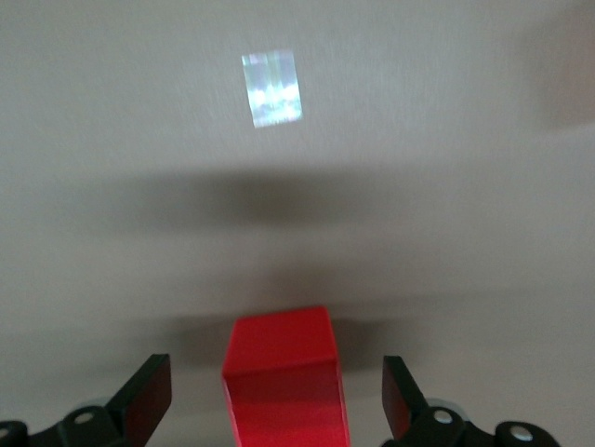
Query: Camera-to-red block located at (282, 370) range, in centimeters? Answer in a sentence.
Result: In this image, the depth of the red block located at (282, 370) is roughly 14.8 cm.
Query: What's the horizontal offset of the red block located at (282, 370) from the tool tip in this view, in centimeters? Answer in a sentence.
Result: The off-center distance of the red block located at (282, 370) from the gripper centerline is 0.3 cm to the right.
